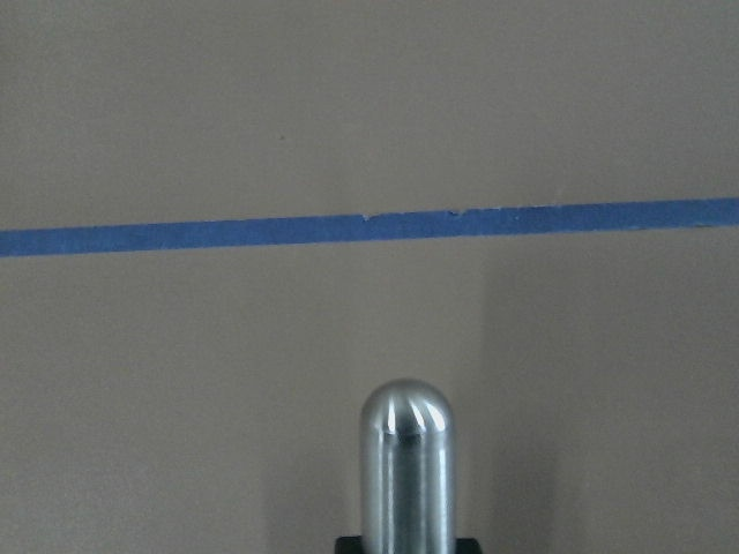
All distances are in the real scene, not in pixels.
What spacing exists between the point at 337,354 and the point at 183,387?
59 mm

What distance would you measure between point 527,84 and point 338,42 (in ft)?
0.226

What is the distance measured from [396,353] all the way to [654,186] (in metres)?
0.109

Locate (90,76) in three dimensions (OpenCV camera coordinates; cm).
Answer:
(-10.3, -7.5, 19.8)

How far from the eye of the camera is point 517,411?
0.635 ft

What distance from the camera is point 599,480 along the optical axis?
19.3cm

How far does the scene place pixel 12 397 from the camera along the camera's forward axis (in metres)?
0.204

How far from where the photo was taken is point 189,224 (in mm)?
198

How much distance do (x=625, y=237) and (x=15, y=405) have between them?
0.235 metres

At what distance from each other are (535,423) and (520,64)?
0.128 m

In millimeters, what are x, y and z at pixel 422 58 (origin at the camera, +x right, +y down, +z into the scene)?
(19, -79, 192)

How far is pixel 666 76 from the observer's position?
188 millimetres

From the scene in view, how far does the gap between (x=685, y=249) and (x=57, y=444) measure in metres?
0.242

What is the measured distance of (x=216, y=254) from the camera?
0.650 ft

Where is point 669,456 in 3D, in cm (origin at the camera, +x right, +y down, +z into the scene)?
(10.7, 6.3, 19.2)

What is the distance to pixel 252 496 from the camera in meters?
0.200

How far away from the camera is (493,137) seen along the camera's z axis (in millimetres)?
192

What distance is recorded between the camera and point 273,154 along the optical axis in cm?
19.6
